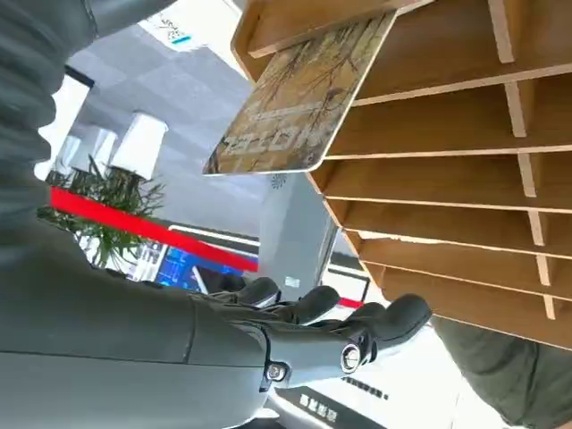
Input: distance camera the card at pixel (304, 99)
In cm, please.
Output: 11.4
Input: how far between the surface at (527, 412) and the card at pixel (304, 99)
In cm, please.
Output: 72.8
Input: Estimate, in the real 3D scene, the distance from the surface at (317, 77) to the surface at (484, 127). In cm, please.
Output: 6.1
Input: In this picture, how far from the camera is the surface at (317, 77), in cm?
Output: 11.6
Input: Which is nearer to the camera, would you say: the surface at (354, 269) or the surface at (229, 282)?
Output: surface at (229, 282)
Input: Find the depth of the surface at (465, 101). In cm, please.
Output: 13.8
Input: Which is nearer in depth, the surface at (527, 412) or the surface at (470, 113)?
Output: surface at (470, 113)
